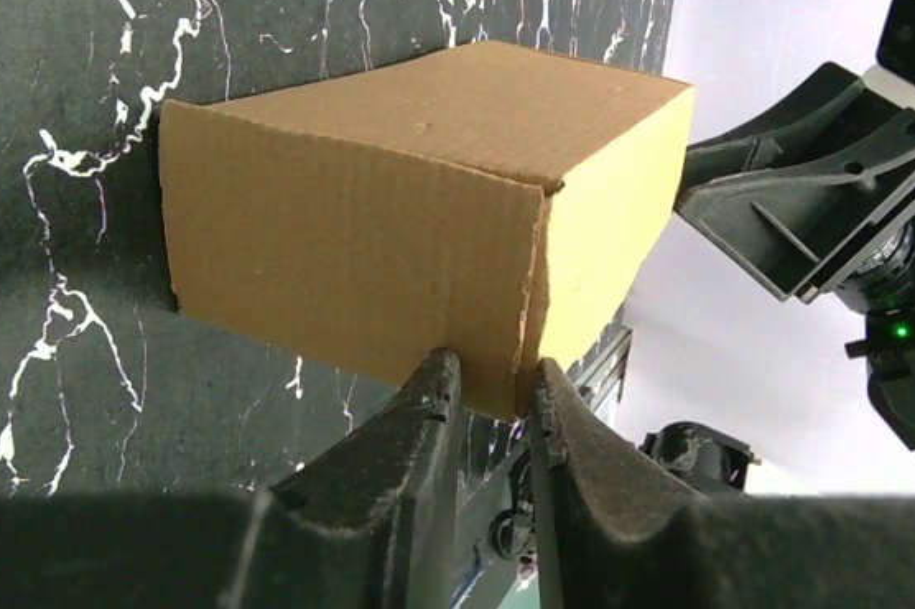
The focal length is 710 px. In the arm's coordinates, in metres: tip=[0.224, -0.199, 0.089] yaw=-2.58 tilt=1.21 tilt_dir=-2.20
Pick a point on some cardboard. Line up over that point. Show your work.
Cardboard: pixel (420, 203)
Where the gripper would land: (188, 283)
Error right in the picture ≈ 0.001 m
Error up in the picture ≈ 0.033 m
Picture right, in the arm's axes = (cos(yaw), sin(yaw)) = (cos(-2.58), sin(-2.58)) = (-0.846, -0.533)
Picture up, in the arm's axes = (-sin(yaw), cos(yaw)) = (0.533, -0.846)
Move = error right · picture right + error up · picture up = 0.001 · (-0.846, -0.533) + 0.033 · (0.533, -0.846) = (0.017, -0.028) m
Target = tip + move = (0.224, -0.199) + (0.017, -0.028) = (0.241, -0.227) m
Distance to move = √(0.017² + (-0.028)²) = 0.033 m
Lined up already (within 0.02 m)? 0.033 ≥ 0.02, so no
